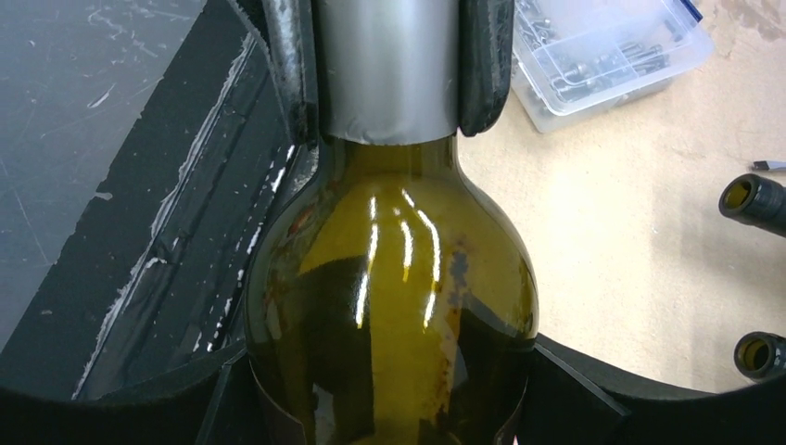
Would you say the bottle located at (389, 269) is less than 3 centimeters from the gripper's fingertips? nope
